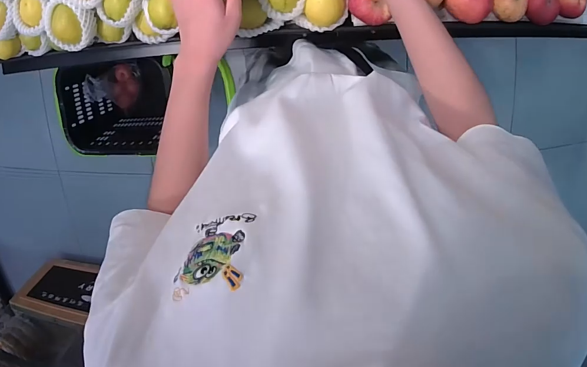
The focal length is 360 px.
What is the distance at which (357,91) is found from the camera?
0.406 metres

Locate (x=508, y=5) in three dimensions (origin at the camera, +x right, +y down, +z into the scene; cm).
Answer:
(37.4, -26.8, 47.9)

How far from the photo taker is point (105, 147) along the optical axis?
4.122ft

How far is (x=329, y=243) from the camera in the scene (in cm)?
26.7

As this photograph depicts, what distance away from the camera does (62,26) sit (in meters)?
0.442

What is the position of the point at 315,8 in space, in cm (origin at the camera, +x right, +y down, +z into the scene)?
(3.6, -25.0, 48.1)

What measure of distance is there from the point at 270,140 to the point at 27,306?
181.9 cm

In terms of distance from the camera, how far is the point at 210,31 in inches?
15.89

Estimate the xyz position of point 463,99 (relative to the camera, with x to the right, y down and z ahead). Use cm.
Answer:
(21.0, -9.1, 40.2)

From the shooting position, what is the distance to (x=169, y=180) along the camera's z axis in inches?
17.43

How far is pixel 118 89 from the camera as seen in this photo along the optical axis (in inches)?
53.75

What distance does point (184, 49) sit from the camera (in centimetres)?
42.2

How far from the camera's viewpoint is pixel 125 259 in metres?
0.333

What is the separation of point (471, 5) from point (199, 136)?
44.7 centimetres

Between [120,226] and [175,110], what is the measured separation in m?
0.164
